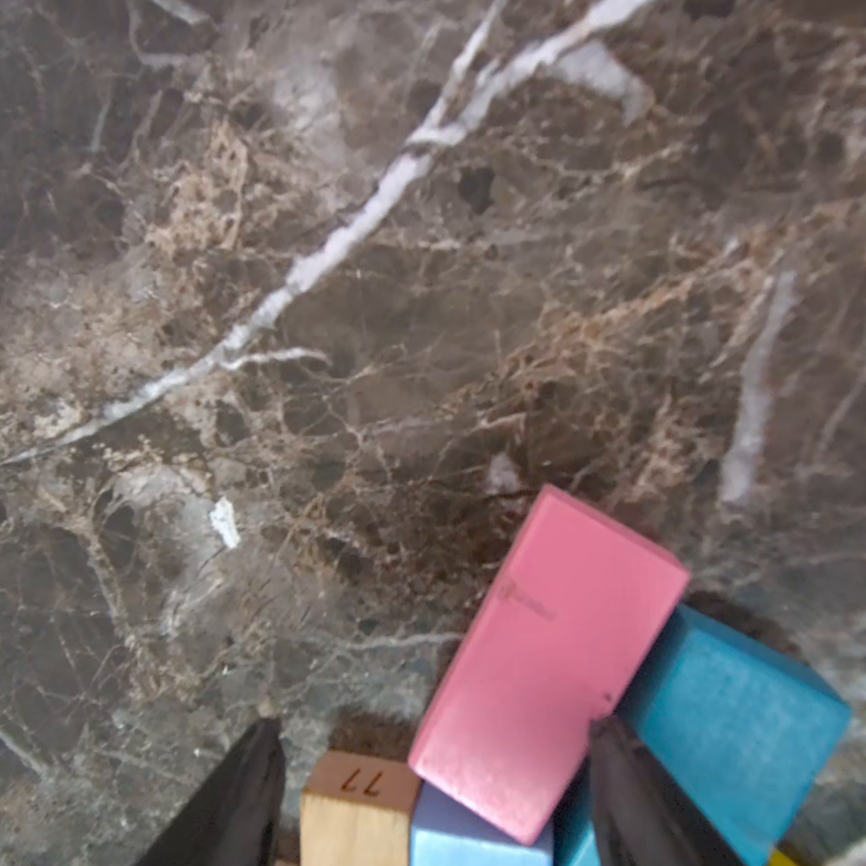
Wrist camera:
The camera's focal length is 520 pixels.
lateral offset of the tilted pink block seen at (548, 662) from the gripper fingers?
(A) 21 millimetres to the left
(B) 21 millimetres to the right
(B) 21 millimetres to the right
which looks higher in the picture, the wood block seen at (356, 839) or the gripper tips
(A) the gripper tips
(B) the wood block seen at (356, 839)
(A) the gripper tips
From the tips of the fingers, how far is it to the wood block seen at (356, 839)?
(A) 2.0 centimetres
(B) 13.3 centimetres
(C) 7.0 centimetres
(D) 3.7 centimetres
(D) 3.7 centimetres
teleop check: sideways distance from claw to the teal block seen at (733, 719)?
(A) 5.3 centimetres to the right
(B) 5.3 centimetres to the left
(A) 5.3 centimetres to the right
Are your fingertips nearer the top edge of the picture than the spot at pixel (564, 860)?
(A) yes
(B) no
(A) yes
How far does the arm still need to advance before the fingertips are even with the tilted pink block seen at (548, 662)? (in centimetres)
1.0 centimetres
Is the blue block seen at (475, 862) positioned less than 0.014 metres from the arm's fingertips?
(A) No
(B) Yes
(A) No
